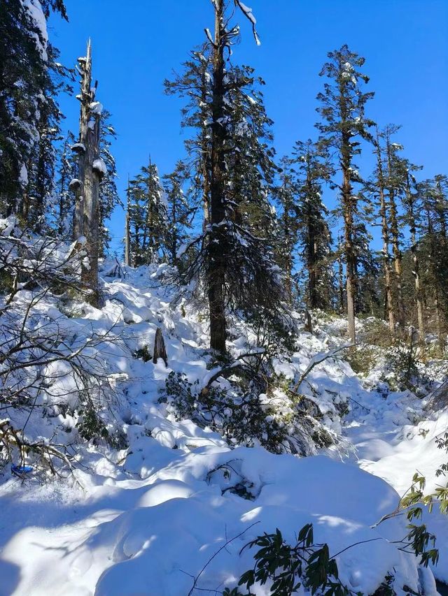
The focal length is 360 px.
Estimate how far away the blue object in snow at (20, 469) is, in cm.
427.0
